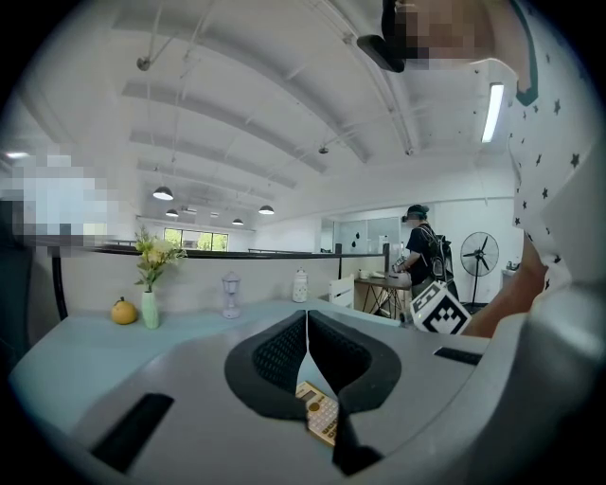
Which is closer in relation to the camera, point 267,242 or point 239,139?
point 239,139

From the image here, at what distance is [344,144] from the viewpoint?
2.847 meters

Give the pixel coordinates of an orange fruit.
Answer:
(124, 310)

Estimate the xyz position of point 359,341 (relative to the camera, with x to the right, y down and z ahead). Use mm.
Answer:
(28, 51, 62)

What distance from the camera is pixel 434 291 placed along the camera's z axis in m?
0.162

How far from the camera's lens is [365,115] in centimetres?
210.6

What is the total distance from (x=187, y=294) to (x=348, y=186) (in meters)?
4.427

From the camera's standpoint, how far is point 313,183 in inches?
193.38

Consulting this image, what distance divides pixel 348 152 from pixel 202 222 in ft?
18.163

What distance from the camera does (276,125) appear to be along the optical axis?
8.723 ft

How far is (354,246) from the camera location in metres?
5.307

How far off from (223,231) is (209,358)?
565.0 centimetres

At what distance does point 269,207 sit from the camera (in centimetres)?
459.1

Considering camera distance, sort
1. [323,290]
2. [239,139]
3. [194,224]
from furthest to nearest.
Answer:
[194,224] → [239,139] → [323,290]

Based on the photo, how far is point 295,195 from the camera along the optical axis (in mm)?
5433

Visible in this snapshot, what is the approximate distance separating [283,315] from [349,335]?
0.594 m

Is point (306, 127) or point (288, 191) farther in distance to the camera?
point (288, 191)

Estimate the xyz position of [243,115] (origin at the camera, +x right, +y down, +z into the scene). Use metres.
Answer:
(-1.278, -2.686, 2.293)
